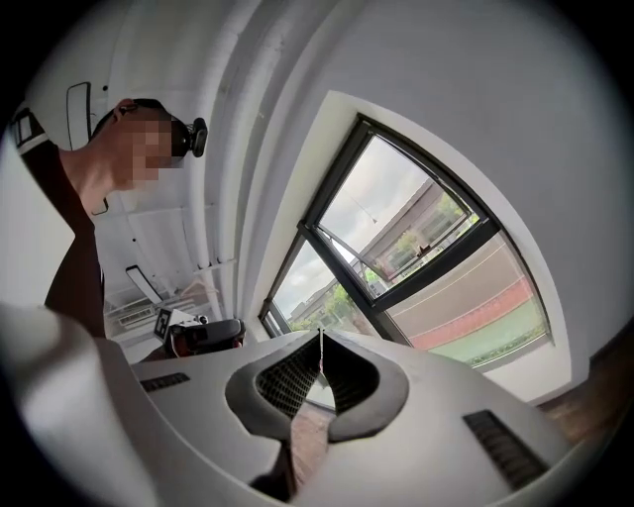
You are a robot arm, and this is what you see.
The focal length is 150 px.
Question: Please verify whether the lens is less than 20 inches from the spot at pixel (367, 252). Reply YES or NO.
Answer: NO.

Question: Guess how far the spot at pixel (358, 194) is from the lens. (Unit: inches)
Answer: 39.7 inches.

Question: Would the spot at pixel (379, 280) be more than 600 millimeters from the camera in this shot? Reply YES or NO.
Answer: YES.

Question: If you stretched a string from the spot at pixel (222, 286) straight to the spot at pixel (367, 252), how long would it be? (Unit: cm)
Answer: 172.1 centimeters.

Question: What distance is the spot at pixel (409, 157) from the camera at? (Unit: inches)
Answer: 28.4 inches.

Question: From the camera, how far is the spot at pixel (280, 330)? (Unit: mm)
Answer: 2424 millimeters.

